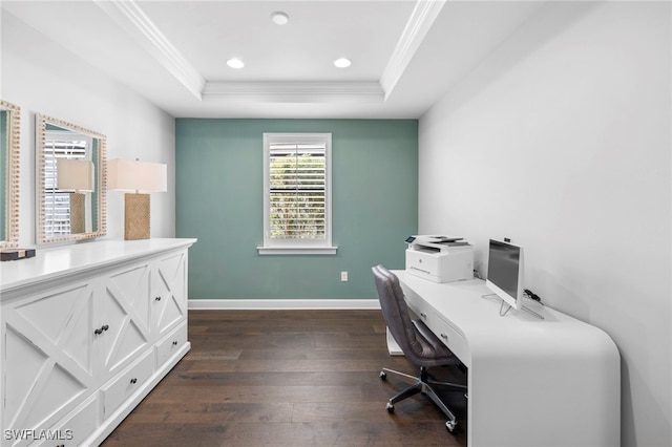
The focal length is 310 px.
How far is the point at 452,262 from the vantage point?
220cm

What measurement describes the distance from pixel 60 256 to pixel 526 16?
295 centimetres

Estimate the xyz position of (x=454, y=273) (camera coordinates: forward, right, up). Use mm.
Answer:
(2217, 849, -358)

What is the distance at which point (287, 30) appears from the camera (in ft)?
7.29

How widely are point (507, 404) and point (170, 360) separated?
2.29m

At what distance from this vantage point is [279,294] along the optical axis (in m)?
3.79

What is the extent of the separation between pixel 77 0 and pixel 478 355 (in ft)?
8.76

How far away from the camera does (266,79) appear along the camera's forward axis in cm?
304

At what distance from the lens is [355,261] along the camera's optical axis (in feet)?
12.5

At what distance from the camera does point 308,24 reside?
2150 millimetres

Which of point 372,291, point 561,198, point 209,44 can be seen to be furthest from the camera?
point 372,291

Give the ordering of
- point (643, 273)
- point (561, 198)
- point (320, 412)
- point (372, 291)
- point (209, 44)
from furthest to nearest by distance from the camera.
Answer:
point (372, 291)
point (209, 44)
point (320, 412)
point (561, 198)
point (643, 273)

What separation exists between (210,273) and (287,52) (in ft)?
8.55

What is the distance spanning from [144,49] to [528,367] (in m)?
2.94

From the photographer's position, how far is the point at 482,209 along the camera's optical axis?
234cm

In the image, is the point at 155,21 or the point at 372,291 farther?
the point at 372,291

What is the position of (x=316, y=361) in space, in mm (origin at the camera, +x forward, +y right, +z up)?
(2518, -159, -1127)

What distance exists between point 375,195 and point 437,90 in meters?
1.36

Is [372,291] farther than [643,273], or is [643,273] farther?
[372,291]

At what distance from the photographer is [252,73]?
2.92 metres

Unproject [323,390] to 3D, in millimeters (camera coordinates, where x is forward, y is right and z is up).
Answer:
(2123, -83, -1153)

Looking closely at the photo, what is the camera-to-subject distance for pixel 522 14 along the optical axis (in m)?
1.76

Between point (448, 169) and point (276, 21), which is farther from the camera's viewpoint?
point (448, 169)
